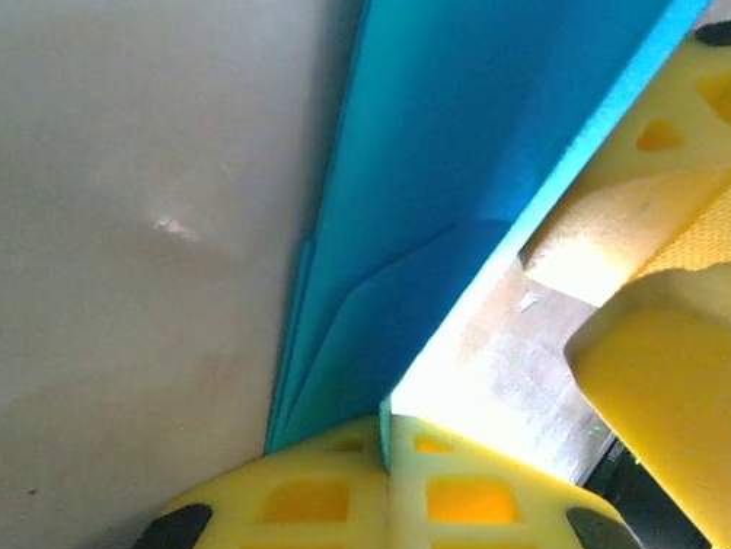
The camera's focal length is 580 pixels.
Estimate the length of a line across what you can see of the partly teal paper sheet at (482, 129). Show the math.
True size: about 2.6 cm
Opposite edges: (359, 35), (562, 191)
Size in pixels = sqrt((562 - 359)^2 + (191 - 35)^2) = 256 px
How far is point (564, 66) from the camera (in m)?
0.050
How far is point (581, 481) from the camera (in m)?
0.360
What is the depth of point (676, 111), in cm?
6.9
